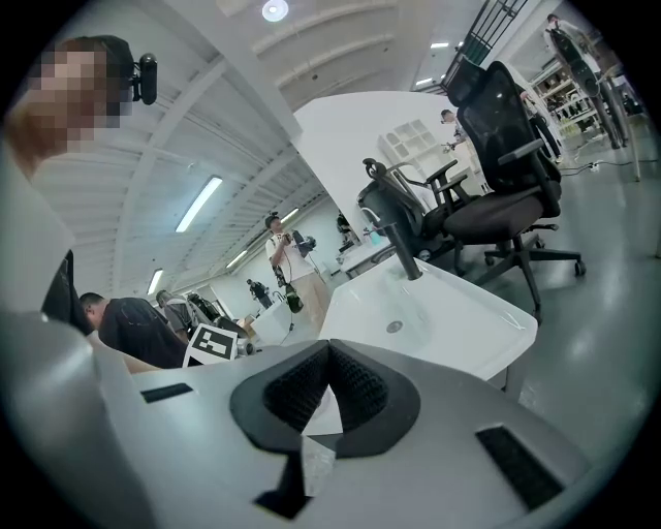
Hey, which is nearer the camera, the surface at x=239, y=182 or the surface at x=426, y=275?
the surface at x=426, y=275
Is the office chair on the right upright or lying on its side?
Upright
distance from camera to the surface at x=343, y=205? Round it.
218 centimeters
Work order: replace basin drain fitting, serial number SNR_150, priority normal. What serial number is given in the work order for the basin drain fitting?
The serial number given in the work order is SNR_150.
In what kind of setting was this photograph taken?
It was taken in a large indoor workspace with a white ceiling and several people present.
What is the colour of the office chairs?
Black
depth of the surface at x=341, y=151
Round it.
251 centimeters
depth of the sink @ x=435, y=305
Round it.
29 centimeters
